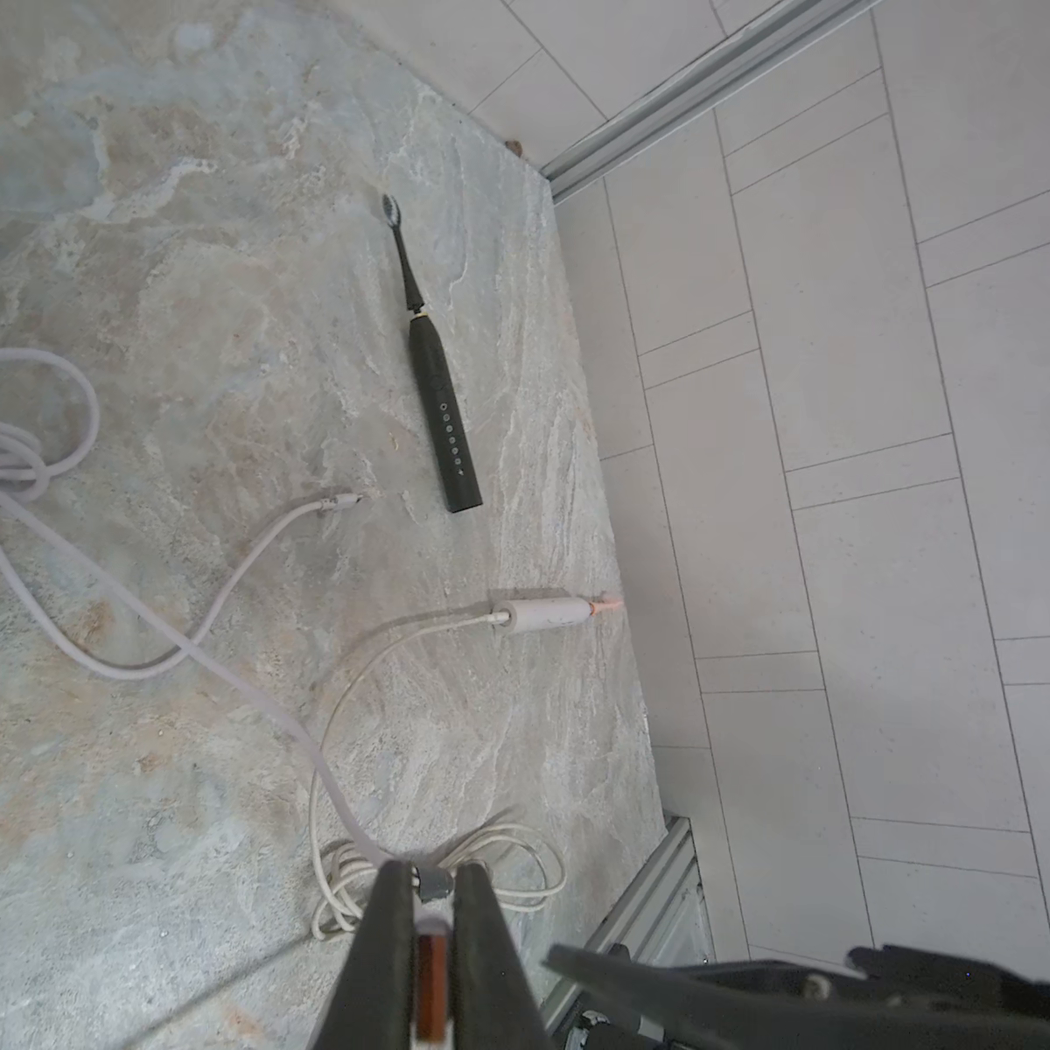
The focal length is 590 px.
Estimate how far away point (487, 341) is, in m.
0.50
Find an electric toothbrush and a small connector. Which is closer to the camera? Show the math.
Electric toothbrush: at (446, 425), depth: about 41.7 cm
Small connector: at (346, 499), depth: about 35.3 cm
Compare the depths: 35.3 < 41.7
Closer to the camera: small connector
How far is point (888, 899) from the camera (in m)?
0.56
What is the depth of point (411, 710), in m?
0.37
